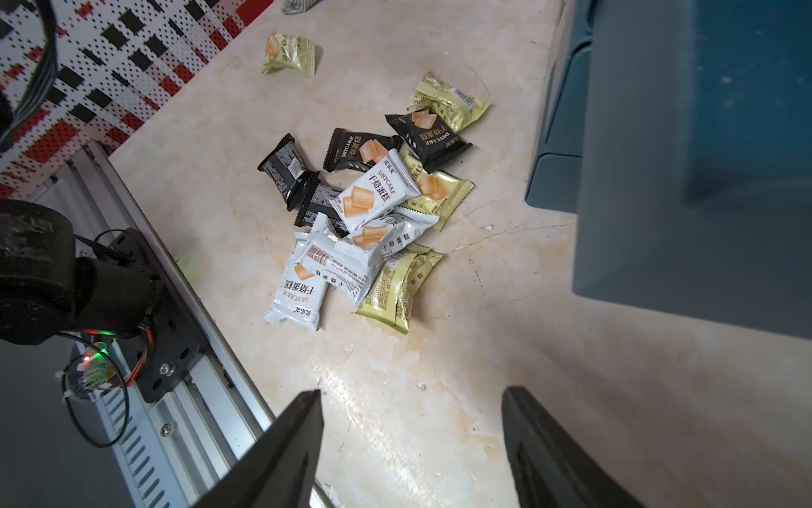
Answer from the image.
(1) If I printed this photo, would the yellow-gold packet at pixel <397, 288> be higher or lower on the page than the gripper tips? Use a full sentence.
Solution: The yellow-gold packet at pixel <397, 288> is higher in the photo.
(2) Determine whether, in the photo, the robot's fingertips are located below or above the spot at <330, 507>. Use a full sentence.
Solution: In the photo, the robot's fingertips are above the spot at <330, 507>.
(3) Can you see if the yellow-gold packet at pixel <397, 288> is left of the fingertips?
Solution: yep
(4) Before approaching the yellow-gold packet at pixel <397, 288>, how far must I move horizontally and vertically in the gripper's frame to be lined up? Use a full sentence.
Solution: The sideways and vertical offset from the gripper's axis to the yellow-gold packet at pixel <397, 288> is 1.0 cm to the left and 4.2 cm down.
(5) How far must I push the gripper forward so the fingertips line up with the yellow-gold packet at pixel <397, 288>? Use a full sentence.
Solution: Projected onto the approach axis, the distance from the fingertips to the yellow-gold packet at pixel <397, 288> comes to 13.4 cm.
